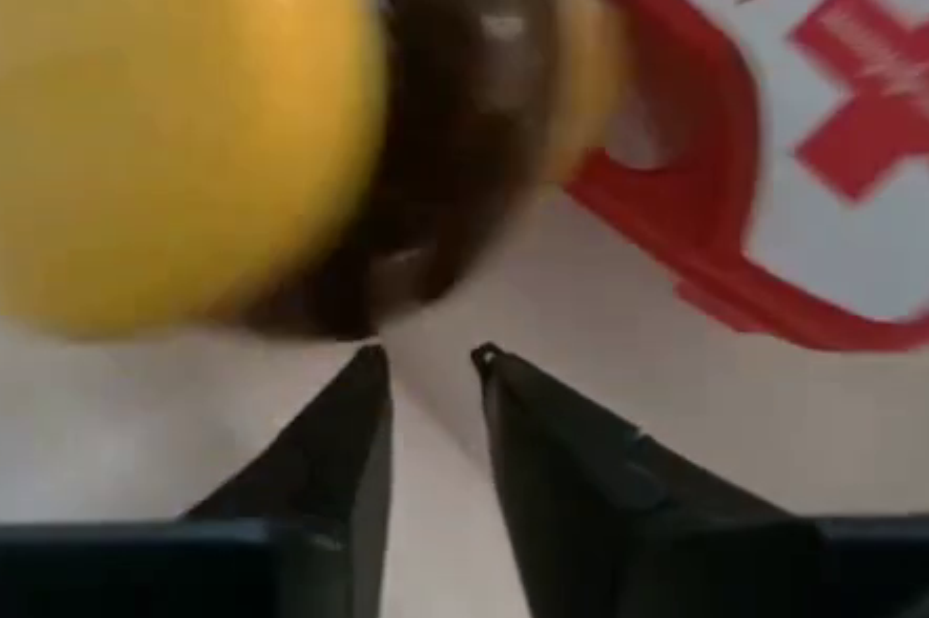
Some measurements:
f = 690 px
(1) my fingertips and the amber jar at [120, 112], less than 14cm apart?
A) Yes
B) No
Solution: A)
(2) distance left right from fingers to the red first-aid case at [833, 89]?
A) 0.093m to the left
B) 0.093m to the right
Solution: B)
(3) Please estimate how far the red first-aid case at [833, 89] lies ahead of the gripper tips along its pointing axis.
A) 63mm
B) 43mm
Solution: A)
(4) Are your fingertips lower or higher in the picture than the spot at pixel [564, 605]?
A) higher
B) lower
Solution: A)
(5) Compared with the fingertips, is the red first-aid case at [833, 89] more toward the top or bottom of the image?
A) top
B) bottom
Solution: A)
